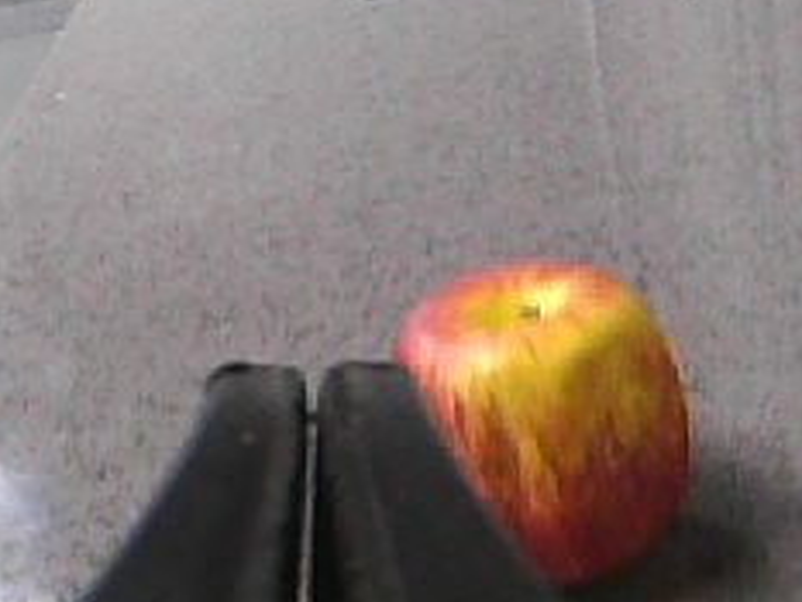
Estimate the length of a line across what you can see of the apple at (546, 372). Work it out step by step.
Actual size ≈ 7.9 cm
Edges: (483, 269), (652, 545)
Apparent size = √((652 - 483)² + (545 - 269)²) = 324 px
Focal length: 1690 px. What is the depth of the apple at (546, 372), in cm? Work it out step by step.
Distance = focal length × actual size / apparent size = 1690 × 7.9 / 324 = 41.2 cm
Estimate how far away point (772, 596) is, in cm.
39.8
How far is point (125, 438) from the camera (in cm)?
52.4
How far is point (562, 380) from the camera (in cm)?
39.2
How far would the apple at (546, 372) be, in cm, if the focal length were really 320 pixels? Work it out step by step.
Distance = focal length × actual size / apparent size = 320 × 7.9 / 324 = 7.8 cm
